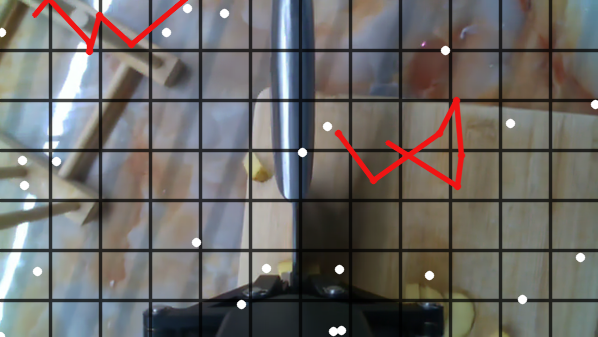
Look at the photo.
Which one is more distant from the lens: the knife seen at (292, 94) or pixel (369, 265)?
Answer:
Pixel (369, 265)
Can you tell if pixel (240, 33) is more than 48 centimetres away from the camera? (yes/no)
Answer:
No
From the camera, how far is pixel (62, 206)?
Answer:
27.2 centimetres
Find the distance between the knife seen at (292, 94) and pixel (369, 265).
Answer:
16.9 centimetres
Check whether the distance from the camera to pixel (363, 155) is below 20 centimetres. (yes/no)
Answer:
No
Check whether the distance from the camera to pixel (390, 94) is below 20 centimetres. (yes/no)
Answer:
No
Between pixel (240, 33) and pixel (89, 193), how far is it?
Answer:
15.1 centimetres
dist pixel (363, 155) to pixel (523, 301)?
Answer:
14.1 centimetres
